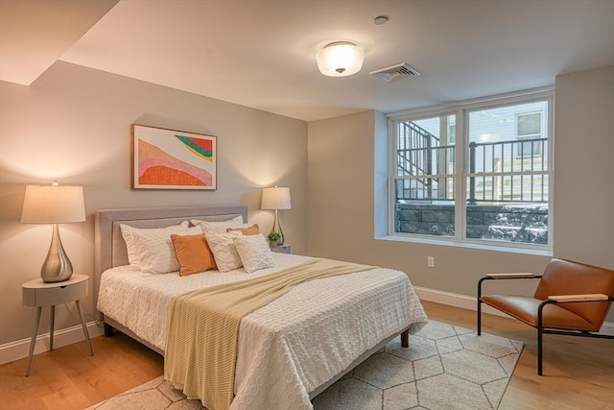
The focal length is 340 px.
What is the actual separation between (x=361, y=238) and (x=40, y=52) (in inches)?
151

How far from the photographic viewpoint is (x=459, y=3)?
2.00 metres

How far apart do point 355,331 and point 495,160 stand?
2971mm

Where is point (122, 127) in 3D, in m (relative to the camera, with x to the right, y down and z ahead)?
(-1.76, -0.74, 3.23)

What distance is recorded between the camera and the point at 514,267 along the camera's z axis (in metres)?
3.63

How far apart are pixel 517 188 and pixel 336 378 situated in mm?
3171

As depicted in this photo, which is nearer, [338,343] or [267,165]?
[338,343]

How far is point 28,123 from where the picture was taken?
2709 mm

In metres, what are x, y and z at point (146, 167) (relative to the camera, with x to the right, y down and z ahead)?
(-1.60, -0.37, 3.38)

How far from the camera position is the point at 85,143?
3.02 m

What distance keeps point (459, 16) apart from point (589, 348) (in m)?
2.89

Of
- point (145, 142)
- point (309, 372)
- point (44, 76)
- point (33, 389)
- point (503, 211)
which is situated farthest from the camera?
point (503, 211)

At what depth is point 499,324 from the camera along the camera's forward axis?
3.46 metres

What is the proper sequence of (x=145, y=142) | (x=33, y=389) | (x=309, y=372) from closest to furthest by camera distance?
(x=309, y=372) < (x=33, y=389) < (x=145, y=142)

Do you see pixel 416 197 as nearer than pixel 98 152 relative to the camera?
No

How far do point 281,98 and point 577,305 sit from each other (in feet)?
11.3

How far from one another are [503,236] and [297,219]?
2.72 m

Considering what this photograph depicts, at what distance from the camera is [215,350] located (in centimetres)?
189

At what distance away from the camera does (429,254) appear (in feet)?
13.8

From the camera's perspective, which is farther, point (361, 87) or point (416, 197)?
point (416, 197)

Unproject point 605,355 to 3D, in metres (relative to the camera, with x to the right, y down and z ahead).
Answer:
(2.42, 1.22, 2.74)

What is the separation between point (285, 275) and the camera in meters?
2.77

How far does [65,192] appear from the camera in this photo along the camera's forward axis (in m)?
2.58
